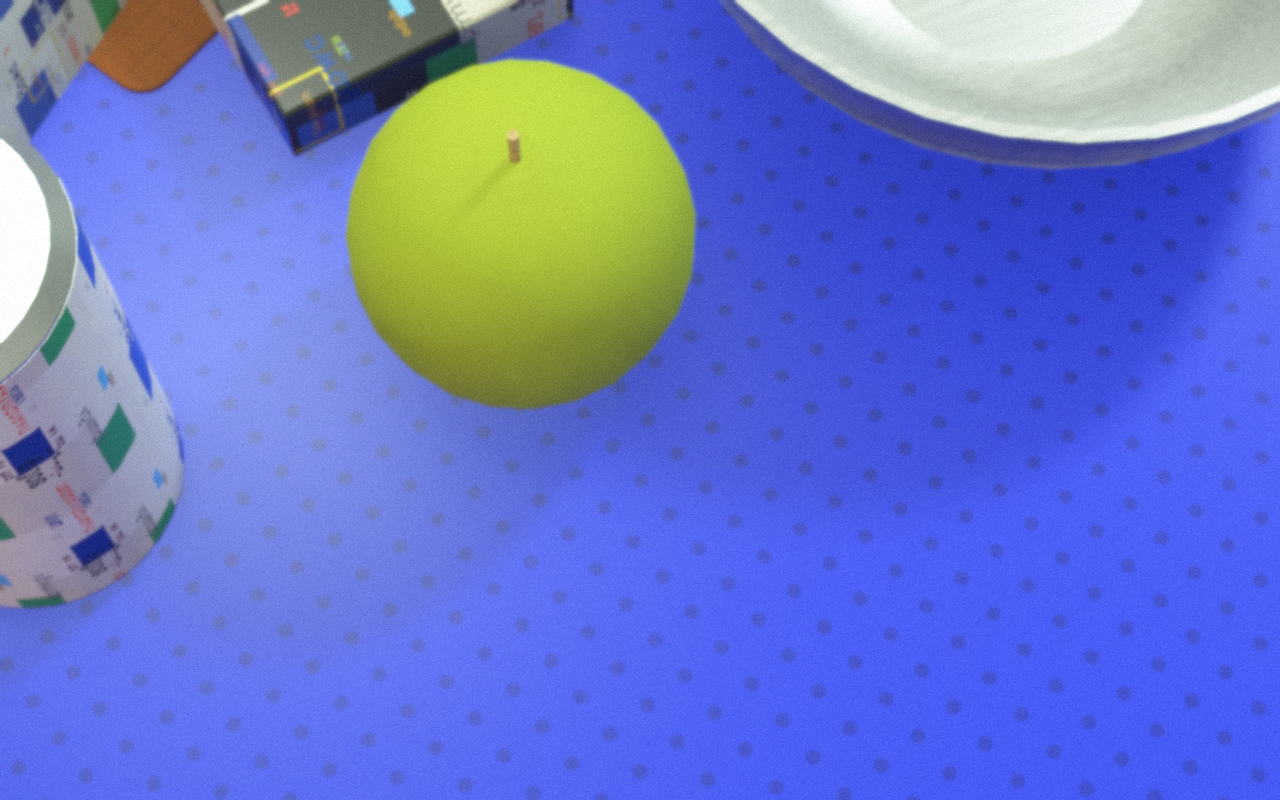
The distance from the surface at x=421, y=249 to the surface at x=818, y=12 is 14.2 centimetres.
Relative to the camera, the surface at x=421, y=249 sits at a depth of 47.9 centimetres.
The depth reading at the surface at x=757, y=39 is 51.1 centimetres.
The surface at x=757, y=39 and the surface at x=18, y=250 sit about 18.0 centimetres from each other.
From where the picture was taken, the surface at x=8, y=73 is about 53.3 centimetres away.
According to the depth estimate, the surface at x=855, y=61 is 55.7 centimetres from the camera.
